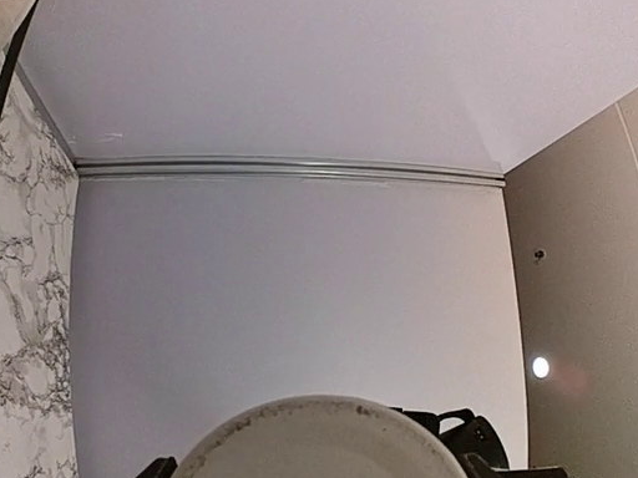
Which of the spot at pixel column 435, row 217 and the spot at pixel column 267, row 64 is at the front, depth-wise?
spot at pixel column 267, row 64

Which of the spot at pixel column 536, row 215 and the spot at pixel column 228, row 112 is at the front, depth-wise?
spot at pixel column 228, row 112

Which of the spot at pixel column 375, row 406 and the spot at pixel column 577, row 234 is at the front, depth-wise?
spot at pixel column 375, row 406

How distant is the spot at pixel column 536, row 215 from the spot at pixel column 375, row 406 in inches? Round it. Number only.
96

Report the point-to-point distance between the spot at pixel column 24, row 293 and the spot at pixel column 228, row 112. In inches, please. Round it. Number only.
16

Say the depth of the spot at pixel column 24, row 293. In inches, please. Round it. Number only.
18

